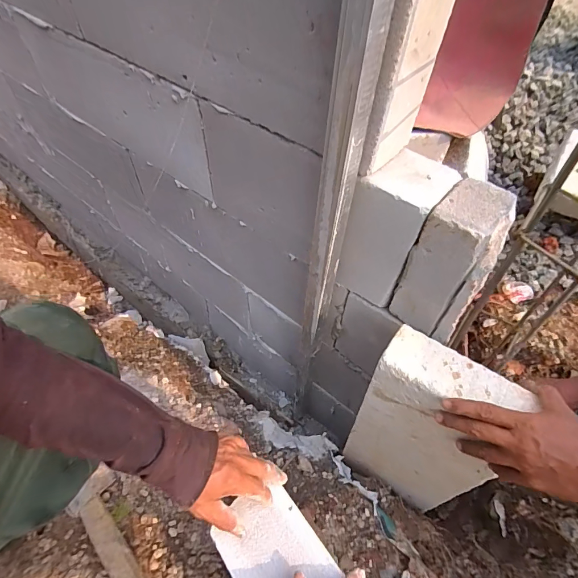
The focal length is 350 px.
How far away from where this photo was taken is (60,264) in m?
1.584

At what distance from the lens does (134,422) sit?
1.232ft

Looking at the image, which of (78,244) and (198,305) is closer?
(198,305)

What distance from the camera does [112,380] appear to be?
38.7 centimetres

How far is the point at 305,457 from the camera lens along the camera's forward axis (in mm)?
803

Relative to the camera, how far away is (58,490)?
17.88 inches

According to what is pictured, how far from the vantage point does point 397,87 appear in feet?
1.144

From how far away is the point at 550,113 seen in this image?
1.094m

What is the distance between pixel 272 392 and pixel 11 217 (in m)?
1.727

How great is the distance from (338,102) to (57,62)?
2.423ft

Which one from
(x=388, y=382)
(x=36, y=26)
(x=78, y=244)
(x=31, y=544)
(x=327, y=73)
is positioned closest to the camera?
(x=327, y=73)

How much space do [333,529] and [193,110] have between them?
0.739 metres

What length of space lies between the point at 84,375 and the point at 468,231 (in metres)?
0.426

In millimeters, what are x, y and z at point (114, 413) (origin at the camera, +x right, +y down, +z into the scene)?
(-180, 128, 366)

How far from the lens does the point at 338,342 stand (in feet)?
2.330

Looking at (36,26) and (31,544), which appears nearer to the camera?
(31,544)

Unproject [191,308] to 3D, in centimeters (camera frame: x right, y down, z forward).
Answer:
(-32.5, 6.4, 118.2)

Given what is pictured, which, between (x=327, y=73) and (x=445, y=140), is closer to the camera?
(x=327, y=73)

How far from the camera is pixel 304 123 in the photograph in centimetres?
43.3

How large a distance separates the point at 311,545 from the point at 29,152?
1592 mm

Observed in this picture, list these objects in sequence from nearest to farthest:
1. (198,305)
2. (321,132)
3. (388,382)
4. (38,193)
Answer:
1. (321,132)
2. (388,382)
3. (198,305)
4. (38,193)

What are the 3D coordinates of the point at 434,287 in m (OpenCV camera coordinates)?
(0.187, -0.002, 0.455)

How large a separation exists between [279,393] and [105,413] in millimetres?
738
